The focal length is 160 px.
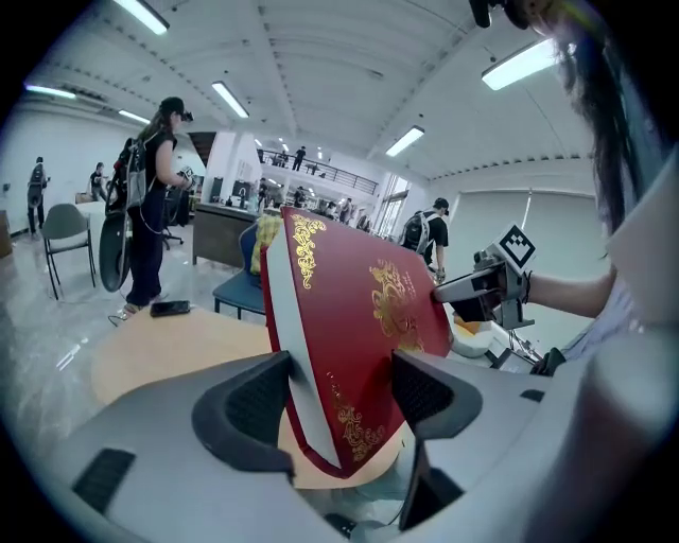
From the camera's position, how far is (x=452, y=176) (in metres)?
2.96

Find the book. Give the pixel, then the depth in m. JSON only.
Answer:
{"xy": [349, 308], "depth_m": 0.093}

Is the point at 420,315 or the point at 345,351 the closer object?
the point at 345,351

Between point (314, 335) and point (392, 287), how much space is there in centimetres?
7.1

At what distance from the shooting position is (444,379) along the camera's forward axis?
4.8 cm

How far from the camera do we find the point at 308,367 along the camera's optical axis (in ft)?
0.22

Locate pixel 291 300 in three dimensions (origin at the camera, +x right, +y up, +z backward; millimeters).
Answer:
(-24, -13, -80)

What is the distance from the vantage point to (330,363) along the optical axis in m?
0.07

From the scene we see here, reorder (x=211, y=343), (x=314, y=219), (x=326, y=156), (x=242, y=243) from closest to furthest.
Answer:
(x=314, y=219) → (x=211, y=343) → (x=242, y=243) → (x=326, y=156)

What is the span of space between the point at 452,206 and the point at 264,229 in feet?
12.86

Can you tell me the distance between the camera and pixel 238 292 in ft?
2.65

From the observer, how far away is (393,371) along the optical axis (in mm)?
88

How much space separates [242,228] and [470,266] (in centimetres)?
372.9

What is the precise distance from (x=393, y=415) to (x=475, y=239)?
3.67 meters

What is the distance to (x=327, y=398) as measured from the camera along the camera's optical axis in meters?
0.06

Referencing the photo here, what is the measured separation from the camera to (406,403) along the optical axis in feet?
0.22

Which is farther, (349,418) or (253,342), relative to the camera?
(253,342)

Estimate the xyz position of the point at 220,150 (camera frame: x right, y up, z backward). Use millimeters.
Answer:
(-3360, 3570, -3218)
